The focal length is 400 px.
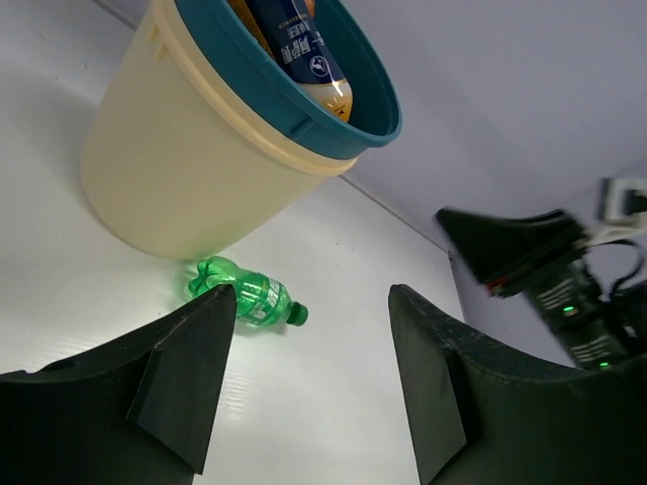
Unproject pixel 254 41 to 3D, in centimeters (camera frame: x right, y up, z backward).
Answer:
(-4.5, 12.9, -24.5)

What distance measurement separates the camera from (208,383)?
12.0 centimetres

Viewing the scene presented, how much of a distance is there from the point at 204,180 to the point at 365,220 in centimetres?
55.2

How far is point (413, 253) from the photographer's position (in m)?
0.951

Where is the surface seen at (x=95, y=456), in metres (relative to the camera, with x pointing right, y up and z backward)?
(-0.039, -0.035, -0.066)

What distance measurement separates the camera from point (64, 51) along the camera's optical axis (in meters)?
0.488

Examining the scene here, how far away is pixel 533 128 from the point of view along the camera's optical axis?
0.816m

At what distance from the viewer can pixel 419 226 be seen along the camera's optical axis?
1060mm

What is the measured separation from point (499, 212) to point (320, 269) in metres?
0.598

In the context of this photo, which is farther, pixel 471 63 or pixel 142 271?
pixel 471 63

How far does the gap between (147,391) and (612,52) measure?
2.946 feet

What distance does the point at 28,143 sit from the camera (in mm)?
406

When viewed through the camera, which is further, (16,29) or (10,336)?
(16,29)

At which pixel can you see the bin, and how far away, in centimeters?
[182,171], 33.0 centimeters

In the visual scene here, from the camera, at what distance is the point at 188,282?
18.36 inches

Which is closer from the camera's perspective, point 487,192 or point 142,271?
point 142,271

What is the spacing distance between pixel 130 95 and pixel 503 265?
350 mm

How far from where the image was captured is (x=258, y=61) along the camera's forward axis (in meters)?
0.250
